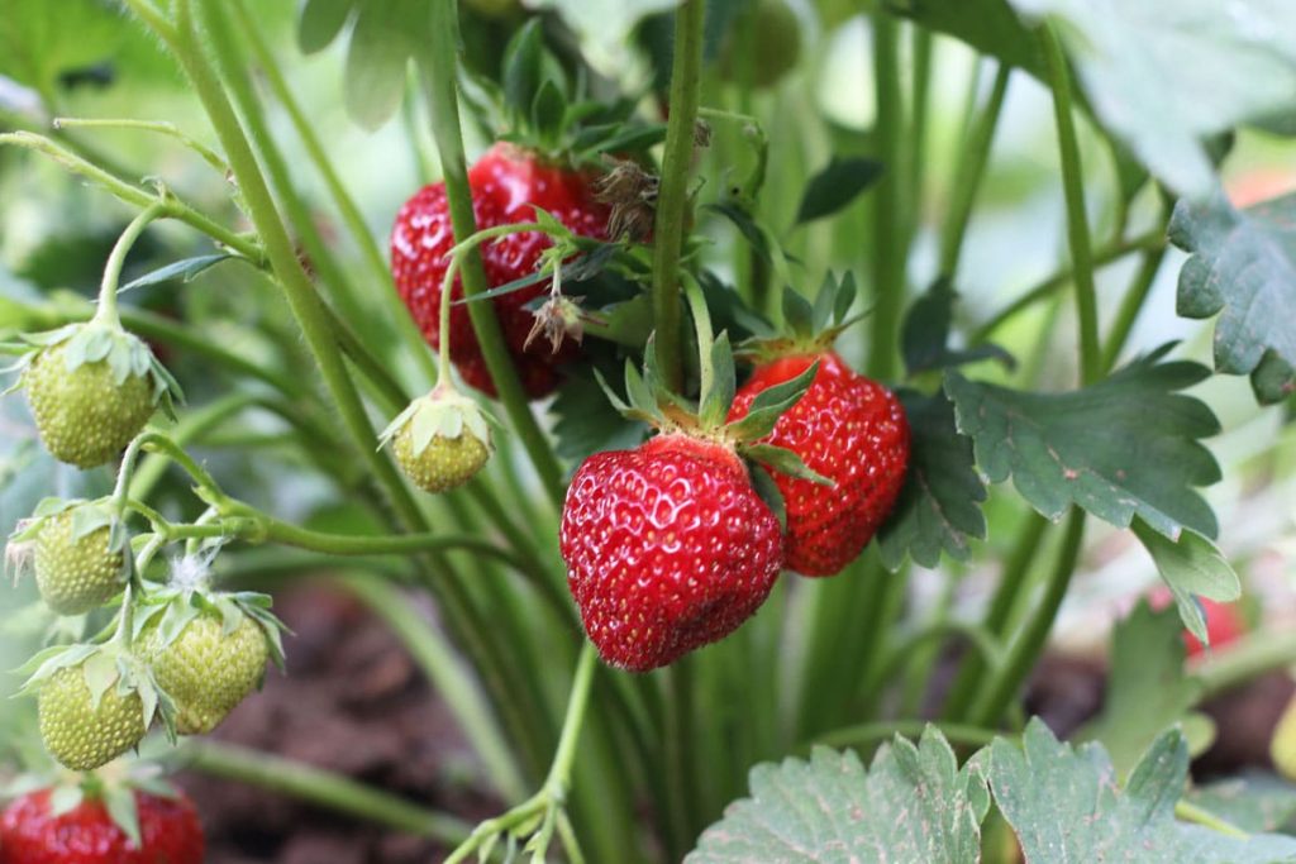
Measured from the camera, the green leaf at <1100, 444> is 29cm away.
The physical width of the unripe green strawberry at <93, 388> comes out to 2cm.
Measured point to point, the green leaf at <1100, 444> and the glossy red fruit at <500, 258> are 9cm apart.
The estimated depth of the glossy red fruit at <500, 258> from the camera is 28cm.
